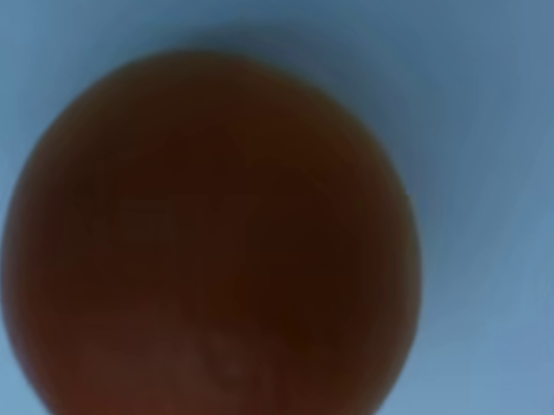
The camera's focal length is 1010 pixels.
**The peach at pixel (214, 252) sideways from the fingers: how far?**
0.6 centimeters to the right

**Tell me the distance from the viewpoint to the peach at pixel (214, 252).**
~13.8 centimeters

